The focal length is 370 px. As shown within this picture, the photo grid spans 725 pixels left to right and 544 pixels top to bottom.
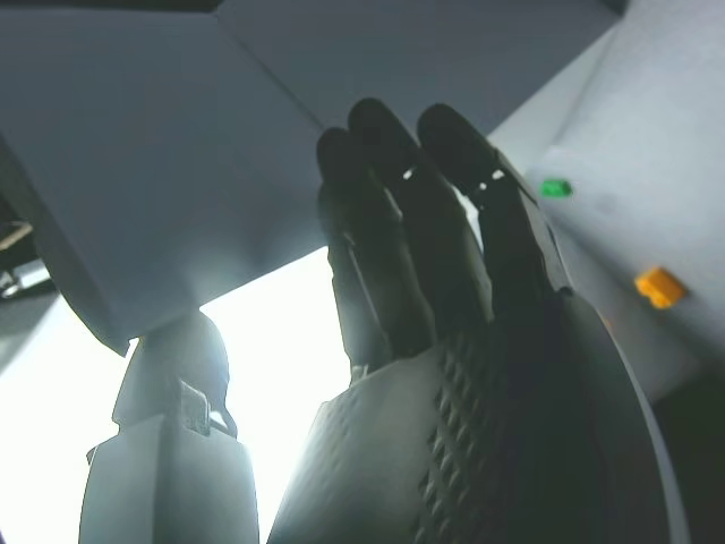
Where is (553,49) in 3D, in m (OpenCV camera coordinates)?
(0.091, -0.133, 0.205)

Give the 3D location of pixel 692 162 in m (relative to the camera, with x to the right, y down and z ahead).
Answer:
(0.199, -0.083, 0.240)

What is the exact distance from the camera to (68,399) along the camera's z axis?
1.660 feet

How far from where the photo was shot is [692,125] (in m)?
0.223

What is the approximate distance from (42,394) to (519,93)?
682 mm

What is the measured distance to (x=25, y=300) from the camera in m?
0.508

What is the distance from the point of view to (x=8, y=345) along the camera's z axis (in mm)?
509

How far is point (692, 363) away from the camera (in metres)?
0.400

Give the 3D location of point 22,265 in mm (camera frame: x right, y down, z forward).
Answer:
(-439, -28, 438)

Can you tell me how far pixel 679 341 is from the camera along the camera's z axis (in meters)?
0.403

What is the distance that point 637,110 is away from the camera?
24.8 centimetres

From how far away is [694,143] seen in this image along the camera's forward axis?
22.9cm

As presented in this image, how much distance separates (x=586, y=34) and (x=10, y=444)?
2.575 feet

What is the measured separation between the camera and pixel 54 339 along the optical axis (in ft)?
1.694

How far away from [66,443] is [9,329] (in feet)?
0.589

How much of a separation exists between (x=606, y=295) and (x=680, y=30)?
284mm

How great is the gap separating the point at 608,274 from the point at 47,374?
74.6 centimetres
